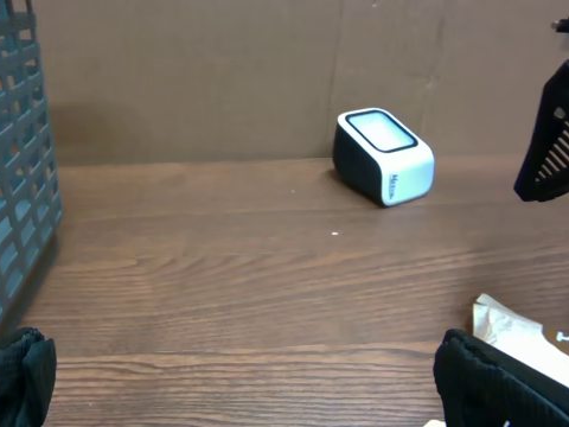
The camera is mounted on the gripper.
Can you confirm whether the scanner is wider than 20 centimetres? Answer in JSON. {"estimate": false}
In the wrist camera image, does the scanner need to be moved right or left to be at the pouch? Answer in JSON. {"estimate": "right"}
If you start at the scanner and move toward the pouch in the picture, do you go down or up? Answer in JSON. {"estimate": "down"}
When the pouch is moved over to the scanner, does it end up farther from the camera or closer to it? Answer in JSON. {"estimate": "farther"}
